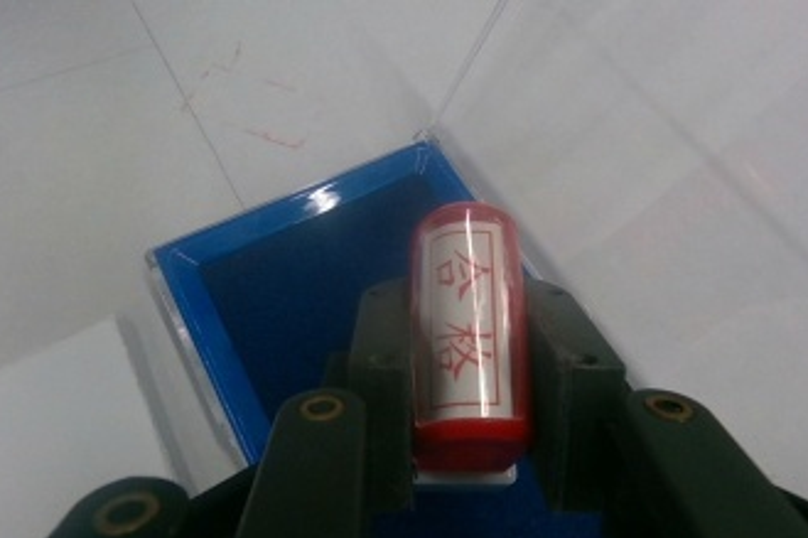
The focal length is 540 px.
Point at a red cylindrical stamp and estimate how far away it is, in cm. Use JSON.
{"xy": [467, 271], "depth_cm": 9.3}
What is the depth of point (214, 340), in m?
0.127
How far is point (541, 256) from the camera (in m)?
0.165
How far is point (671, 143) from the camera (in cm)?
19.0
